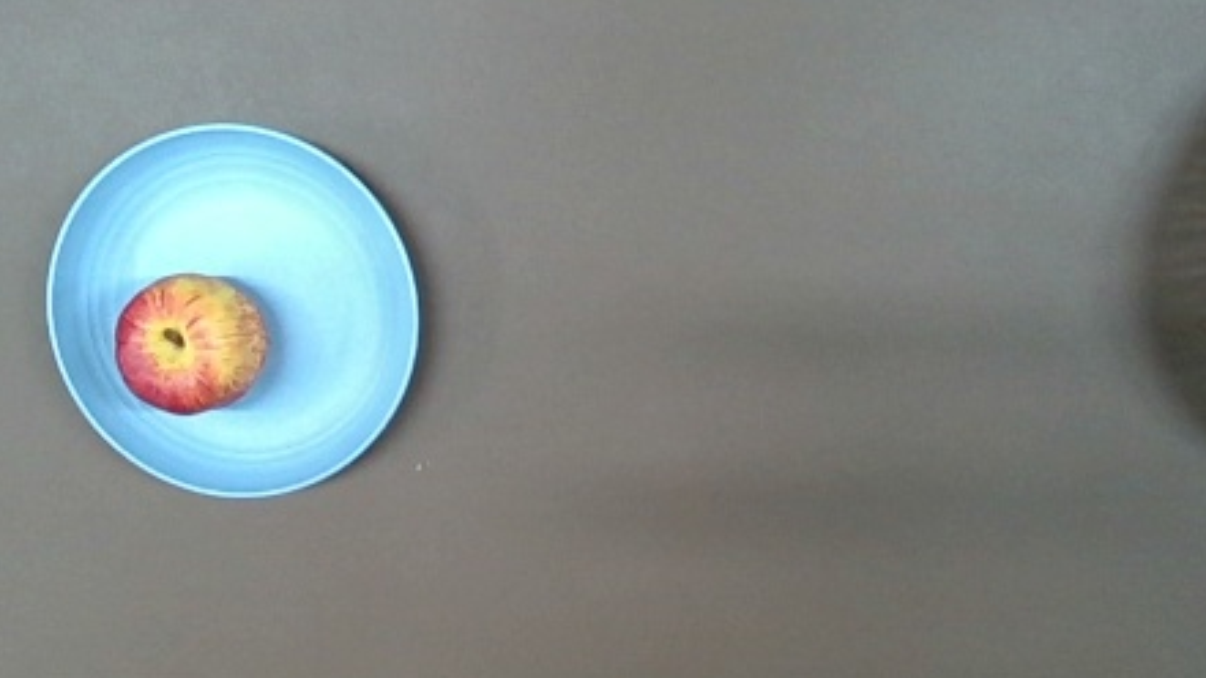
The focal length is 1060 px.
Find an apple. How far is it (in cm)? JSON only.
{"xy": [192, 334], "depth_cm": 52.5}
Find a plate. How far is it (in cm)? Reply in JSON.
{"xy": [242, 203], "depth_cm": 56.9}
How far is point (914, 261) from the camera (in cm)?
57.5
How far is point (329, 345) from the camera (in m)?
0.58
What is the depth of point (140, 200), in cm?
56.6
